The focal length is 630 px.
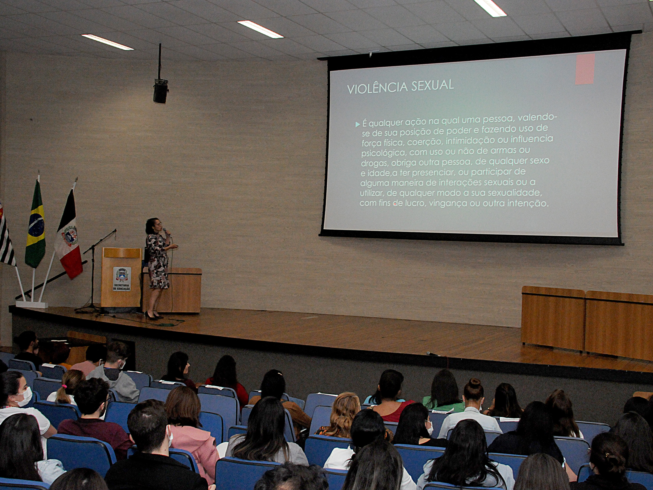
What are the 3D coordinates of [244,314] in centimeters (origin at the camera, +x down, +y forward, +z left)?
(105, 944, 124)

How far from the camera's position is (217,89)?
10.2m

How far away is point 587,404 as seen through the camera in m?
5.85

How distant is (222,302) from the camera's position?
33.2 ft

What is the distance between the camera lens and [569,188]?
26.8 ft

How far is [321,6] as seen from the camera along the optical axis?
7559 mm

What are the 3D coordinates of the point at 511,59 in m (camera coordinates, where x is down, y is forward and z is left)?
(-2.52, 8.56, -2.51)

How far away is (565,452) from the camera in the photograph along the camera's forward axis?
349 cm

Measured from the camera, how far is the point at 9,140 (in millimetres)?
10229

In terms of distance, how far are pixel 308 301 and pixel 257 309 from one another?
840mm

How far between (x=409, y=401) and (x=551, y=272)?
485 cm

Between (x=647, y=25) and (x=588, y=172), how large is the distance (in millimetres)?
1870

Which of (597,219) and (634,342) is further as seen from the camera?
(597,219)

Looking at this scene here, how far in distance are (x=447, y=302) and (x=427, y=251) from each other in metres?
0.79

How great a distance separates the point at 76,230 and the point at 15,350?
1.98m

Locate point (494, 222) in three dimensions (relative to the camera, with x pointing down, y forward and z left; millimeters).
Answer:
(-309, 8550, -2273)

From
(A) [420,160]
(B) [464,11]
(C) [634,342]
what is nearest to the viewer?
(C) [634,342]

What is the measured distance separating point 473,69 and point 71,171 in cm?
658

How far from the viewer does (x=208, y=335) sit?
727 cm

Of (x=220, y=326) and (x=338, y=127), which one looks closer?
(x=220, y=326)

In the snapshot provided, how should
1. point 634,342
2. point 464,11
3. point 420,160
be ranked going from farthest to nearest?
point 420,160 → point 464,11 → point 634,342

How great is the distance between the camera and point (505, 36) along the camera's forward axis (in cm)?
831

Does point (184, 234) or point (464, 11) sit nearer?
point (464, 11)
